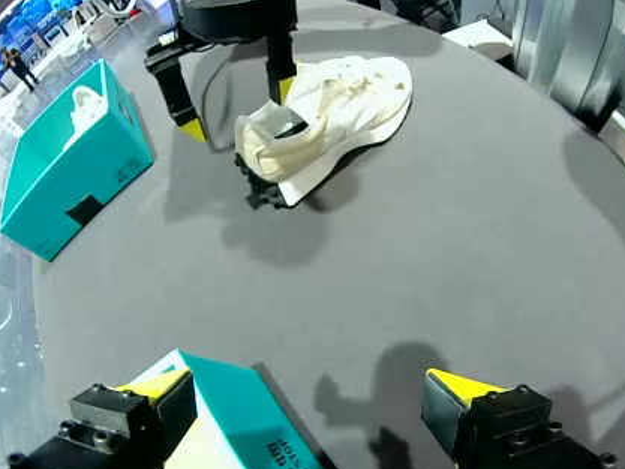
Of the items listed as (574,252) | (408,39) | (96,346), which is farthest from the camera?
(408,39)

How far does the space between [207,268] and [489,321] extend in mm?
329

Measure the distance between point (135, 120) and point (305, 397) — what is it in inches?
23.45

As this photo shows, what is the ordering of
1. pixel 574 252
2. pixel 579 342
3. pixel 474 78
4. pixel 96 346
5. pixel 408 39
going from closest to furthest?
pixel 579 342 → pixel 574 252 → pixel 96 346 → pixel 474 78 → pixel 408 39

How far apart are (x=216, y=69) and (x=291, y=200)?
0.436m

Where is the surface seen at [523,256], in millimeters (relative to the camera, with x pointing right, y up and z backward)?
(237, -21, -300)

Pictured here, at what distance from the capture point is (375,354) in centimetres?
29.1

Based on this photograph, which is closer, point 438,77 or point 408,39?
point 438,77

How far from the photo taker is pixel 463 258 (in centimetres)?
31.6

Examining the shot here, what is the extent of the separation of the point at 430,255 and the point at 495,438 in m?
0.283

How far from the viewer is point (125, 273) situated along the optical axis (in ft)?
1.328

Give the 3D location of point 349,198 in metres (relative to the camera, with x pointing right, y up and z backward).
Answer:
(0.045, 0.044, -0.381)

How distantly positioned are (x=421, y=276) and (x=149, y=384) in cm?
28.7

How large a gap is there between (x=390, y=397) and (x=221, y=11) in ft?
1.107

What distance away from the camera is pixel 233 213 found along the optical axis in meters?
0.407

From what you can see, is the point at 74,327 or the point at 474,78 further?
the point at 474,78

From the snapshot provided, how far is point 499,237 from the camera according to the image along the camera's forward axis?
0.317 metres

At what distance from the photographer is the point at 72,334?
0.378 meters

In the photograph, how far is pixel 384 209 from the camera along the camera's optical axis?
364 millimetres

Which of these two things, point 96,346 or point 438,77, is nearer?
point 96,346

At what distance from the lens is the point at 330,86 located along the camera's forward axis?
0.324 meters

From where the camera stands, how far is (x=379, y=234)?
351 millimetres

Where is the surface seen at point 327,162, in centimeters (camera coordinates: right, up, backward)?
(1.8, 8.9, -38.7)
